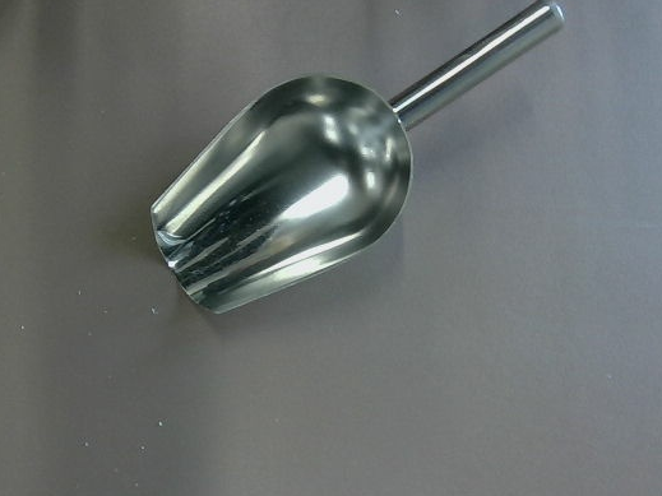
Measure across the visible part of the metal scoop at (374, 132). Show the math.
Real size: about 24.2 cm
Opposite edges: (167, 264), (562, 13)
Size in pixels = sqrt((562 - 167)^2 + (264 - 13)^2) = 468 px
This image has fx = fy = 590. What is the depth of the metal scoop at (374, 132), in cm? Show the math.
Distance from the camera = focal length * real size / size in pixels = 590 * 24.2 / 468 = 30.5 cm
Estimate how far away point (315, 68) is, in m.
0.349
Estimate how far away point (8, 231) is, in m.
0.343
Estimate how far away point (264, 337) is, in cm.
33.6
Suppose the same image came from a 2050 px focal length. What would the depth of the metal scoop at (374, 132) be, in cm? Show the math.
Distance from the camera = focal length * real size / size in pixels = 2050 * 24.2 / 468 = 106.0 cm
